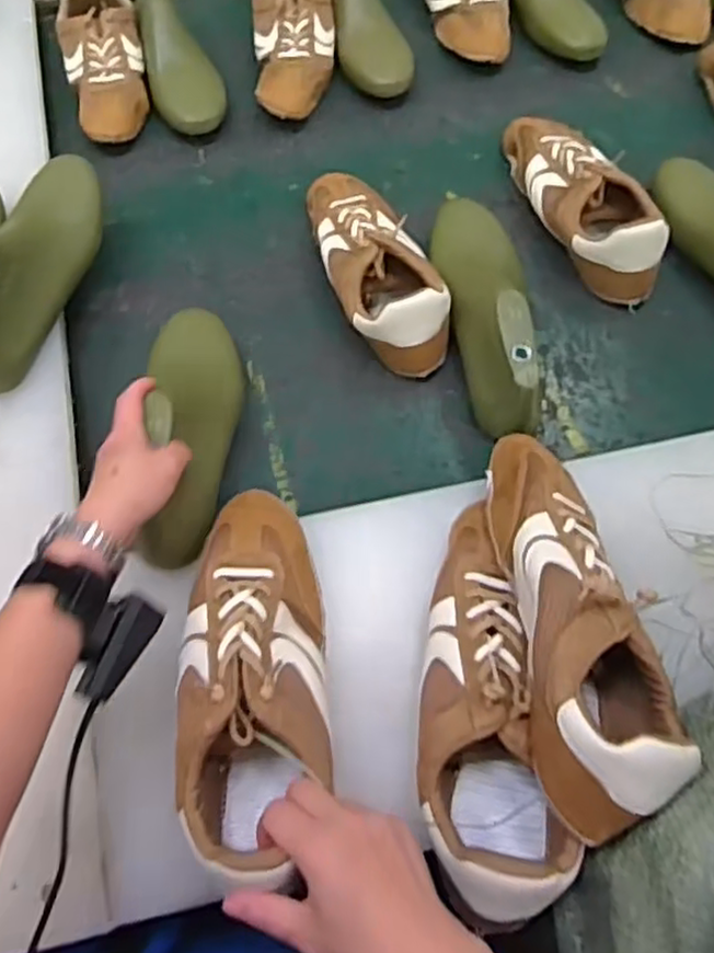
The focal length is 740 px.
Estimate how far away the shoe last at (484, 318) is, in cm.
69.9
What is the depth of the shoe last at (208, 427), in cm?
61.6
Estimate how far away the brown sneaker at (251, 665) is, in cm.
50.3
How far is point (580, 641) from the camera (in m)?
0.440
